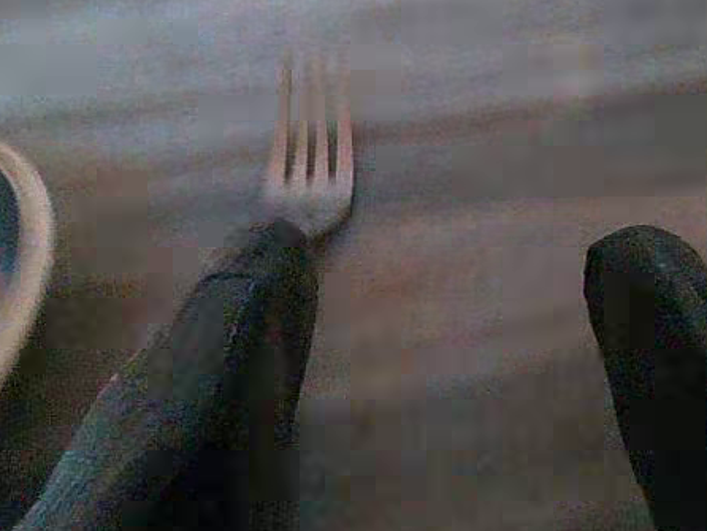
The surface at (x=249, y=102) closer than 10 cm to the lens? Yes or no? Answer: No.
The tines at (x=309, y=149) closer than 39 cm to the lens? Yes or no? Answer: Yes.
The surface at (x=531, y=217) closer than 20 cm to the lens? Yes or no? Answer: Yes.
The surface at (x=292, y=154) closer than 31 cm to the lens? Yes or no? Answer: Yes.
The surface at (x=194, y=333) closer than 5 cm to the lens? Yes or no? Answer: No.
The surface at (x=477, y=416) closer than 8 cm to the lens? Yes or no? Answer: No.
